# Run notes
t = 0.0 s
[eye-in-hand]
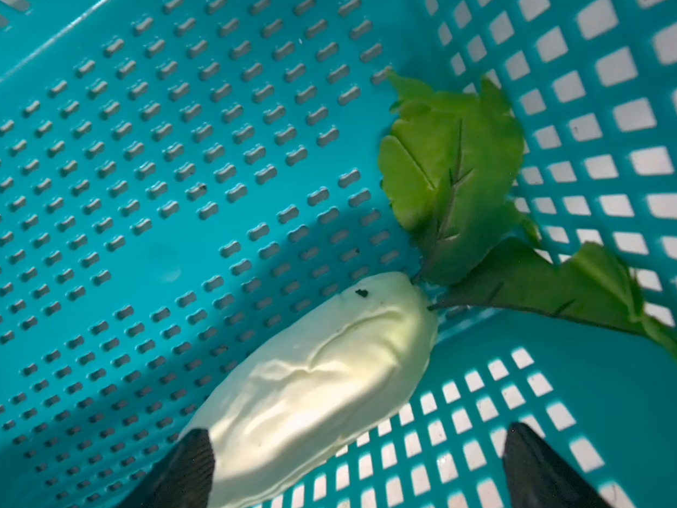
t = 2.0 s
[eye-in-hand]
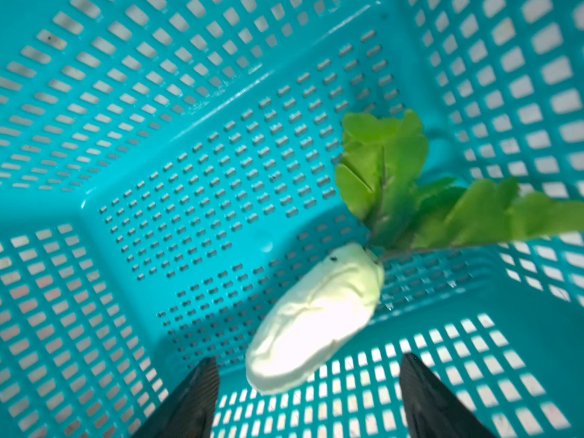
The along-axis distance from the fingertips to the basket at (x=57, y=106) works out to 8.8 cm.
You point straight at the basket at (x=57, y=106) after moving 13.2 cm to the left and 8.0 cm up.
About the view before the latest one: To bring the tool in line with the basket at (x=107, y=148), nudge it left.
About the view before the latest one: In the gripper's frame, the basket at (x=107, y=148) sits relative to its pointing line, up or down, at 4.7 cm up.
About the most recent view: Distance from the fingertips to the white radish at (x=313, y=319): 5.5 cm.
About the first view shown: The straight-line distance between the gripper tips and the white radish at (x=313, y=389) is 3.4 cm.
